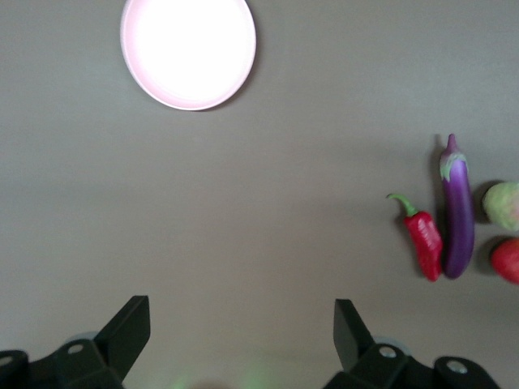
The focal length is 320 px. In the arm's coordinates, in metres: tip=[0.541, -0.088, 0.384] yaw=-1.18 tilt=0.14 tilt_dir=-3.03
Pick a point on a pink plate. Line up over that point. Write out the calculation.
Pink plate: pixel (190, 49)
Spot straight below the gripper: (264, 184)
Gap right in the image ≈ -0.110 m
Gap up in the image ≈ 0.216 m
Image right, in the arm's axes = (cos(yaw), sin(yaw)) = (cos(-1.18), sin(-1.18)) = (0.381, -0.925)
Image up, in the arm's axes = (-sin(yaw), cos(yaw)) = (0.925, 0.381)
Move = gap right · image right + gap up · image up = -0.110 · (0.381, -0.925) + 0.216 · (0.925, 0.381) = (0.158, 0.184) m
Target = tip + move = (0.541, -0.088) + (0.158, 0.184) = (0.699, 0.096) m
Distance to move = √(0.158² + 0.184²) = 0.243 m
Lined up to begin with (within 0.02 m)? 0.243 ≥ 0.02, so no
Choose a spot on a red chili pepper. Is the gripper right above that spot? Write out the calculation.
Red chili pepper: pixel (426, 237)
Spot straight below the gripper: (264, 184)
Gap right in the image ≈ 0.266 m
Gap up in the image ≈ -0.085 m
Image right, in the arm's axes = (cos(yaw), sin(yaw)) = (cos(-1.18), sin(-1.18)) = (0.381, -0.925)
Image up, in the arm's axes = (-sin(yaw), cos(yaw)) = (0.925, 0.381)
Move = gap right · image right + gap up · image up = 0.266 · (0.381, -0.925) + (-0.085) · (0.925, 0.381) = (0.023, -0.278) m
Target = tip + move = (0.541, -0.088) + (0.023, -0.278) = (0.564, -0.366) m
Distance to move = √(0.023² + (-0.278)²) = 0.279 m
Lined up (within 0.02 m)? 0.279 ≥ 0.02, so no
